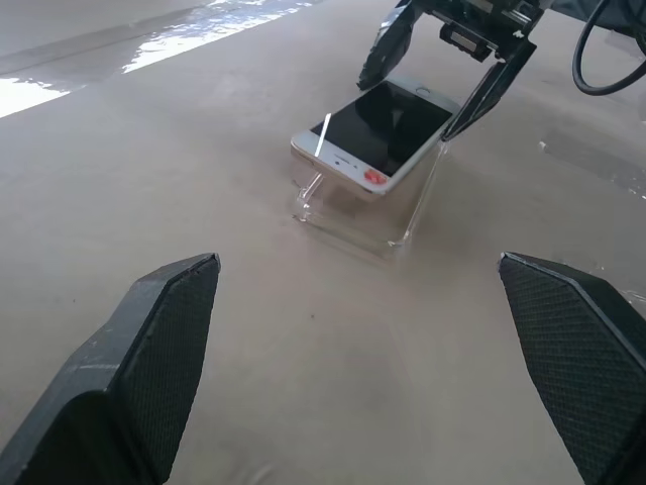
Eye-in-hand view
### Estimate depth: the spot at pixel x=229, y=233.
approximately 18 centimetres

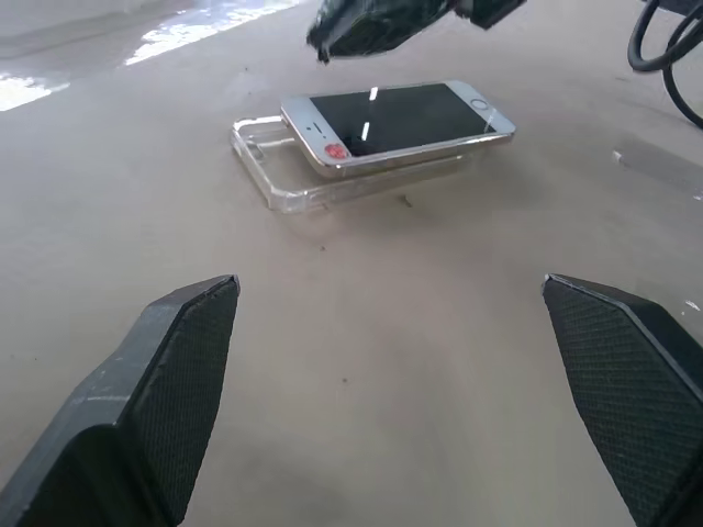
### Estimate depth: the beige counter @ x=439, y=372.
approximately 14 centimetres

